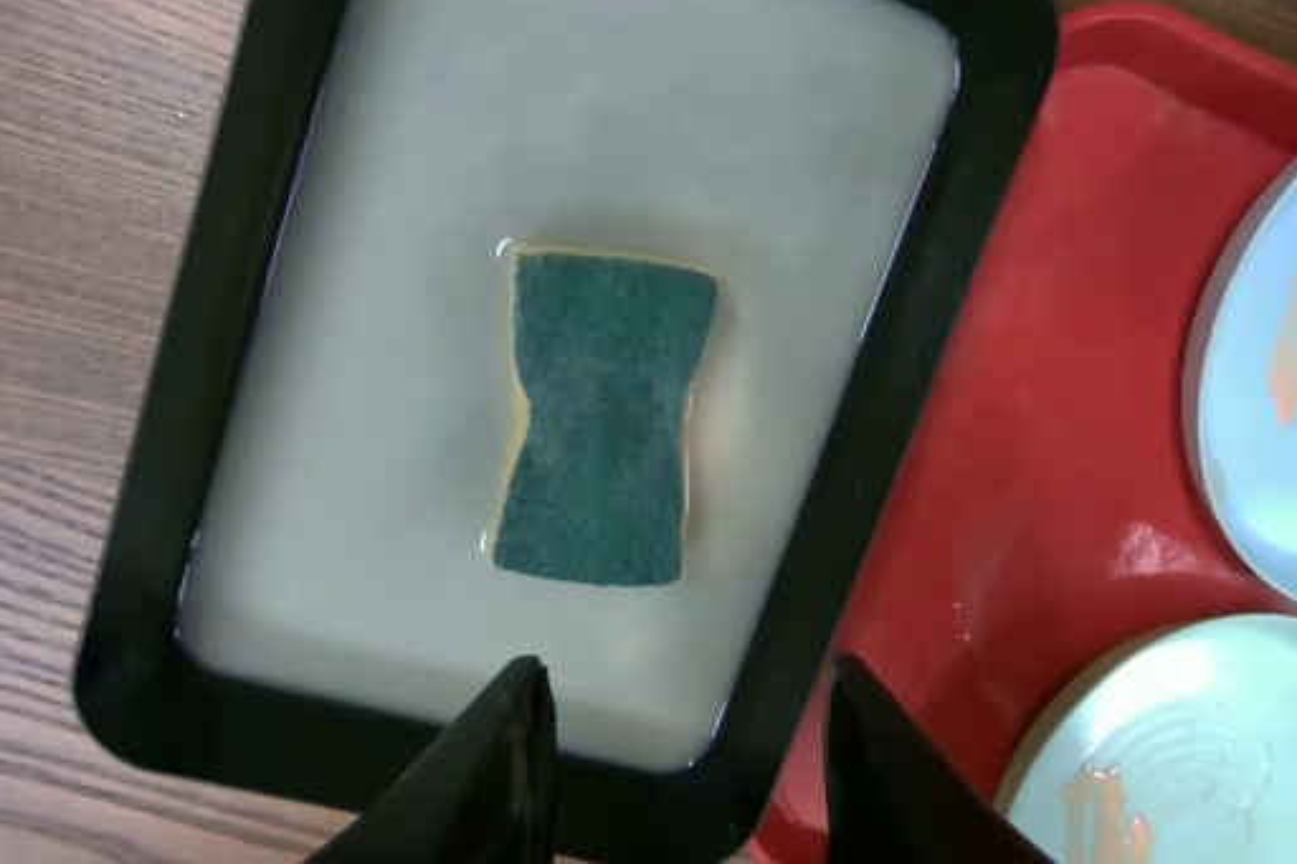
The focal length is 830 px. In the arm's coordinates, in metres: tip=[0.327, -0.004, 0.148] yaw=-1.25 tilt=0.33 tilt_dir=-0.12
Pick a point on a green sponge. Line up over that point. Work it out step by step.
Green sponge: at (614, 310)
Spot straight below the gripper: (616, 460)
Gap right in the picture ≈ -0.001 m
Gap up in the picture ≈ 0.040 m
Picture right, in the arm's axes = (cos(yaw), sin(yaw)) = (cos(-1.25), sin(-1.25)) = (0.315, -0.949)
Picture up, in the arm's axes = (-sin(yaw), cos(yaw)) = (0.949, 0.315)
Move = gap right × picture right + gap up × picture up = -0.001 × (0.315, -0.949) + 0.040 × (0.949, 0.315) = (0.038, 0.014) m
New position = tip + move = (0.327, -0.004) + (0.038, 0.014) = (0.365, 0.010) m
Length of the move = √(0.038² + 0.014²) = 0.040 m
Lined up before the move (within 0.02 m)? 0.040 ≥ 0.02, so no
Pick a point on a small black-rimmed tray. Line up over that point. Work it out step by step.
Small black-rimmed tray: at (191, 720)
Spot straight below the gripper: (616, 460)
Gap right in the picture ≈ -0.117 m
Gap up in the picture ≈ -0.073 m
Picture right, in the arm's axes = (cos(yaw), sin(yaw)) = (cos(-1.25), sin(-1.25)) = (0.315, -0.949)
Picture up, in the arm's axes = (-sin(yaw), cos(yaw)) = (0.949, 0.315)
Move = gap right × picture right + gap up × picture up = -0.117 × (0.315, -0.949) + (-0.073) × (0.949, 0.315) = (-0.106, 0.088) m
New position = tip + move = (0.327, -0.004) + (-0.106, 0.088) = (0.221, 0.084) m
Length of the move = √((-0.106)² + 0.088²) = 0.138 m
Lined up before the move (within 0.02 m)? 0.138 ≥ 0.02, so no
